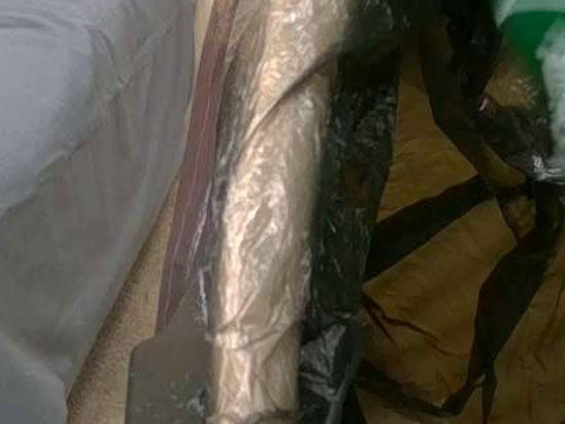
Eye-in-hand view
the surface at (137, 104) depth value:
28 inches
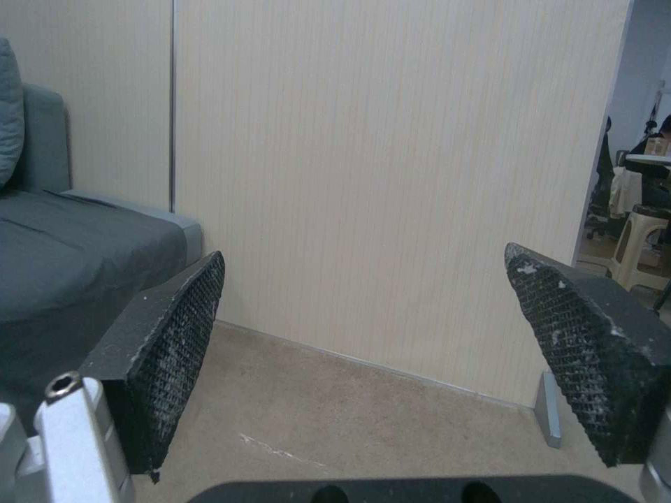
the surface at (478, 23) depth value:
34 inches
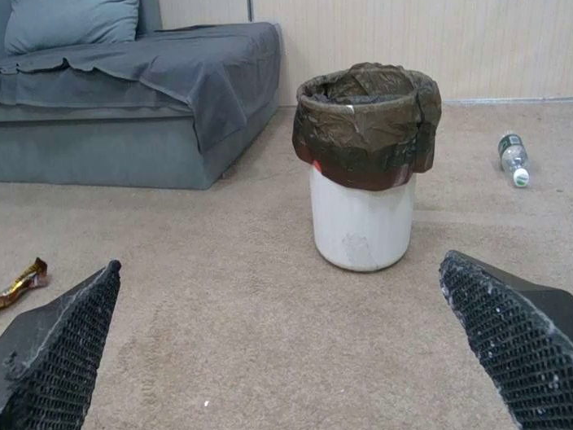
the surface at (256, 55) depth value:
51 inches
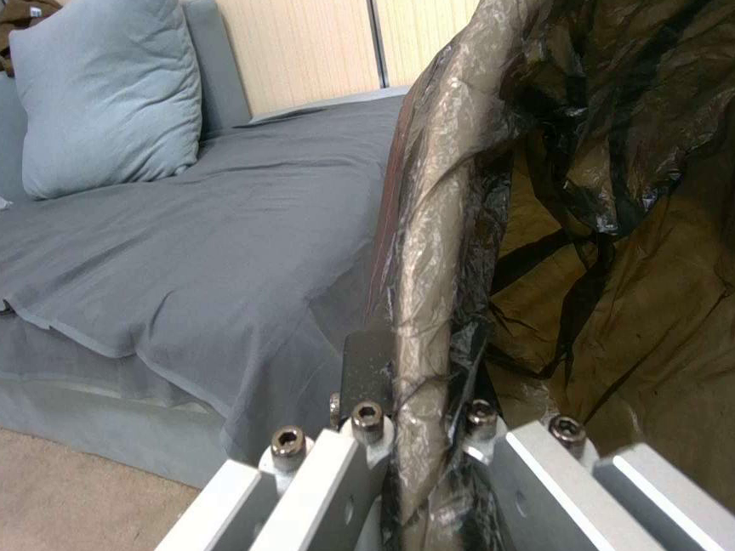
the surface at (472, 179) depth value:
5 inches
